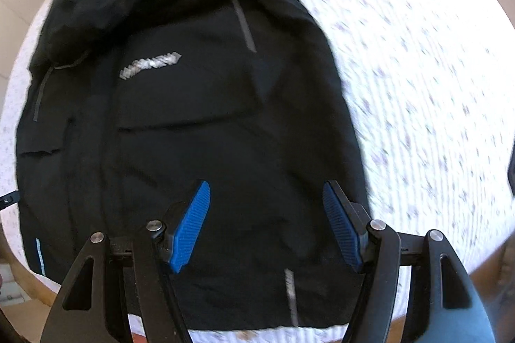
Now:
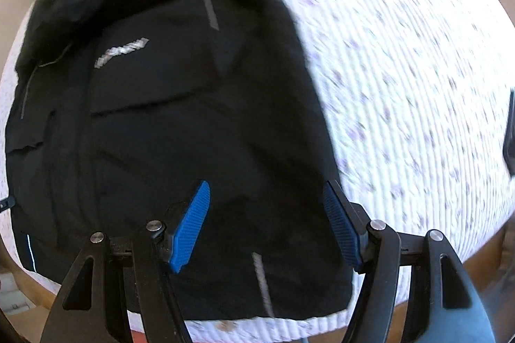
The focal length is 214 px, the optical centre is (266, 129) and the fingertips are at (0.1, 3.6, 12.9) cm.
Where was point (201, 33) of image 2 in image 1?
[238, 54]
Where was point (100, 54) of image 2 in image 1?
[126, 64]
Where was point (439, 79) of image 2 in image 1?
[454, 107]
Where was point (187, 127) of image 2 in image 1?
[223, 149]
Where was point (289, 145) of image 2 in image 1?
[325, 172]
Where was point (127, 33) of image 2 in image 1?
[156, 44]
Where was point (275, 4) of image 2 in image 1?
[313, 31]
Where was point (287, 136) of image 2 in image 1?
[324, 163]
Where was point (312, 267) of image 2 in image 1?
[338, 281]
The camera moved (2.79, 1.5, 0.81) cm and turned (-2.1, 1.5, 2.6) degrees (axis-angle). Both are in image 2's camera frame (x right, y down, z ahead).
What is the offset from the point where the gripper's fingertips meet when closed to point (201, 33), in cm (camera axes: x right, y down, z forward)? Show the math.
Same point in image 1: (238, 54)
Lens distortion: too large to triangulate
Depth: about 19.2 cm
Right of the camera: about -6.5 cm
Down from the camera: about -9.6 cm
From the fingertips = (right, down, depth) - fingertips = (-6.5, -9.6, 19.2) - (0.1, 3.6, 12.9) = (-6.6, -13.2, 6.3) cm
Between the fingers? no
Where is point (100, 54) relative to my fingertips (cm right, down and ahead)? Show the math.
Same point in image 1: (126, 64)
Lens distortion: too large to triangulate
Depth: about 19.2 cm
Right of the camera: about -20.5 cm
Down from the camera: about -9.3 cm
From the fingertips = (right, down, depth) - fingertips = (-20.5, -9.3, 19.2) - (0.1, 3.6, 12.9) = (-20.6, -12.9, 6.3) cm
Between the fingers? no
